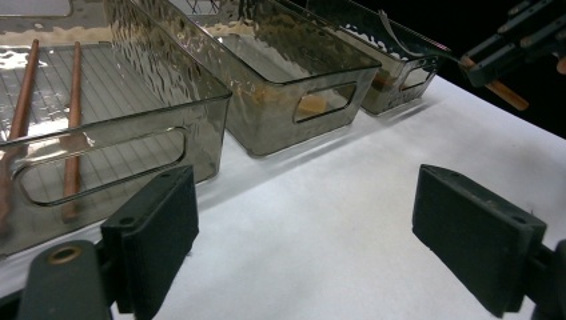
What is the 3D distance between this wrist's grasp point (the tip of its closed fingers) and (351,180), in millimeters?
167

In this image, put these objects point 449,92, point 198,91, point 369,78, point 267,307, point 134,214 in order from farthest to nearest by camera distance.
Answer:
1. point 449,92
2. point 369,78
3. point 198,91
4. point 267,307
5. point 134,214

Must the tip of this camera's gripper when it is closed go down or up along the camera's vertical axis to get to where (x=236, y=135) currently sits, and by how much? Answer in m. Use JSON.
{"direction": "up", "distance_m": 0.031}

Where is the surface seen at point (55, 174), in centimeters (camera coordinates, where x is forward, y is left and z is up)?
(19.4, 15.4, -0.9)

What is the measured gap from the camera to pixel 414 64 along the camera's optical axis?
35.2 centimetres

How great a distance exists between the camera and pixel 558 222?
300 mm

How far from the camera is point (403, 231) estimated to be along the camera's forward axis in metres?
0.239

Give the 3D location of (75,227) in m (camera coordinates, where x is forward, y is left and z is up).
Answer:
(0.171, 0.124, -0.040)

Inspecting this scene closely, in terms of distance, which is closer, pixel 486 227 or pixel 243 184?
pixel 486 227

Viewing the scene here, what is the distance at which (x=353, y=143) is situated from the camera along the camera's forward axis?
31.8 cm

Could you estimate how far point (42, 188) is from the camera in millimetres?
180

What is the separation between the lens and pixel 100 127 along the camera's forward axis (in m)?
0.140

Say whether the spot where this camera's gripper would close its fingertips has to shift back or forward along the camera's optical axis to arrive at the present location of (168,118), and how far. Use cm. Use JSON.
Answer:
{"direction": "forward", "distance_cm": 5.1}

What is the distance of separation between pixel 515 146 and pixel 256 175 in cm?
39.2

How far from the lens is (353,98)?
0.990ft

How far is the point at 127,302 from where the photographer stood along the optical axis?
0.067m

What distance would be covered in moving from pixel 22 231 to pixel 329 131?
260 millimetres

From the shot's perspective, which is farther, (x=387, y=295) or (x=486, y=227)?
(x=387, y=295)

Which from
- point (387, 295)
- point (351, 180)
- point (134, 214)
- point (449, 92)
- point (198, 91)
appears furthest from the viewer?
point (449, 92)

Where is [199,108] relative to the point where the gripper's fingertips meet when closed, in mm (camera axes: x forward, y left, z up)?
(62, 60, 39)

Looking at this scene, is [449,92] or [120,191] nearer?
[120,191]

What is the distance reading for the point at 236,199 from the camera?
0.733 ft

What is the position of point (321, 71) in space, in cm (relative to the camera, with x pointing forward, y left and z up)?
(36.2, -4.8, 11.1)

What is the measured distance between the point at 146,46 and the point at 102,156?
0.393 feet

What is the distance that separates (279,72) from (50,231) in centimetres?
31.6

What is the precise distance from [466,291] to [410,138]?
19.4 centimetres

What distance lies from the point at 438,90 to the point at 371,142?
0.850ft
